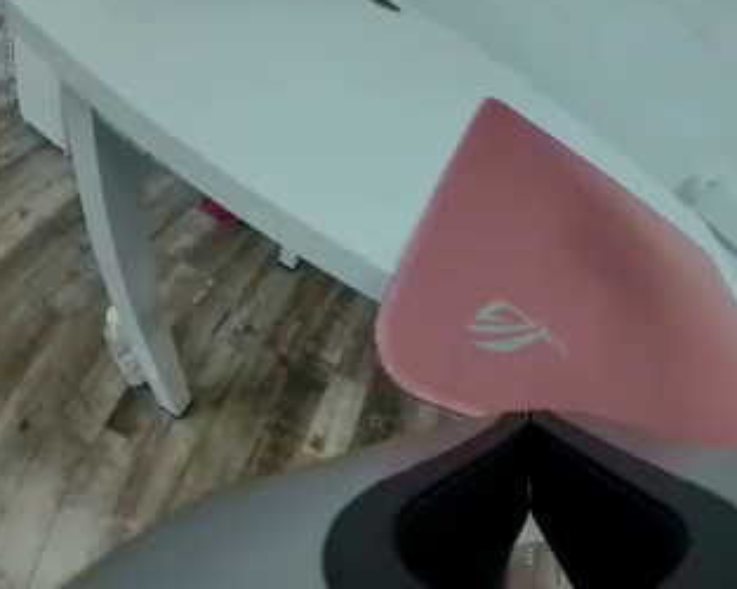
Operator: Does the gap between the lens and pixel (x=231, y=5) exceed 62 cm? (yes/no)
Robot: no
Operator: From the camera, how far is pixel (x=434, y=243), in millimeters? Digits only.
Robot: 185
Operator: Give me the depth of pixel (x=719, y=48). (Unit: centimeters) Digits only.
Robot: 38.4
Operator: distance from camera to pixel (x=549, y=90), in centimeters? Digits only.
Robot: 63.3
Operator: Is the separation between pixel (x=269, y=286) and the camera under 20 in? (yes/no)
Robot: no
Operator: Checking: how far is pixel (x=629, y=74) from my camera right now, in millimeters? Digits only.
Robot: 526
